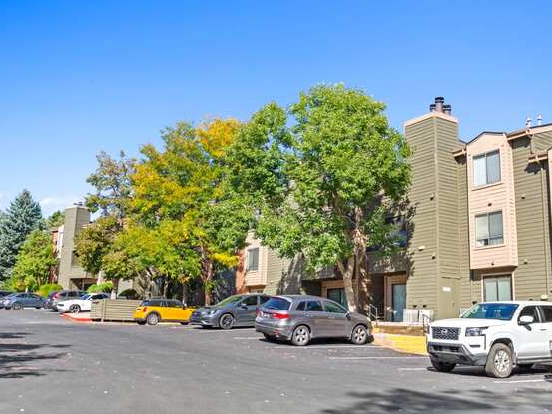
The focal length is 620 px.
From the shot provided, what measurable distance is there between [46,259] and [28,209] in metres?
12.9

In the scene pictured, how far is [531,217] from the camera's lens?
85.4 ft

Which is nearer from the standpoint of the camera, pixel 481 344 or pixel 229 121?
pixel 481 344

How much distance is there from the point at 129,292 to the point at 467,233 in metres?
34.0

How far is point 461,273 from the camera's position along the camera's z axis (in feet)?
92.6

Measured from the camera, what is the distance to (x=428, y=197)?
28.7m

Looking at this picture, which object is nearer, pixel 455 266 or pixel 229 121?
pixel 455 266

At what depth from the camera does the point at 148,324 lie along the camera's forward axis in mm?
30771

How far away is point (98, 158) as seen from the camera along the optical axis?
52.9 metres

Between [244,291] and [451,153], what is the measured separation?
19037 millimetres

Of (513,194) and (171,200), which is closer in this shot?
(513,194)

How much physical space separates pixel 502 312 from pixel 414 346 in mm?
6938

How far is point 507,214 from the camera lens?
86.8 feet

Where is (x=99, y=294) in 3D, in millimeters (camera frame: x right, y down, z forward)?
(-12545, 6202, 44540)

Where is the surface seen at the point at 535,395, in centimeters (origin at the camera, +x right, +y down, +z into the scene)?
(466, 338, 1109)

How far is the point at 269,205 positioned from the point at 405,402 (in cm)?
2011

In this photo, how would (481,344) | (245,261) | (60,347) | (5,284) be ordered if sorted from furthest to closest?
(5,284) → (245,261) → (60,347) → (481,344)

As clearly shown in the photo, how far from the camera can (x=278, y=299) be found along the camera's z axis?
21298 mm

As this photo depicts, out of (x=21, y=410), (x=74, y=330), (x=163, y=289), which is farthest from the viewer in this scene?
(x=163, y=289)

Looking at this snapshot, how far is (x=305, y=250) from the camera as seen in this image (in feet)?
88.4

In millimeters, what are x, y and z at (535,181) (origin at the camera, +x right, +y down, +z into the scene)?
(10948, -1070, 26070)

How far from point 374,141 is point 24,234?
5943 cm

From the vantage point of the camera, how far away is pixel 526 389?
1189 cm
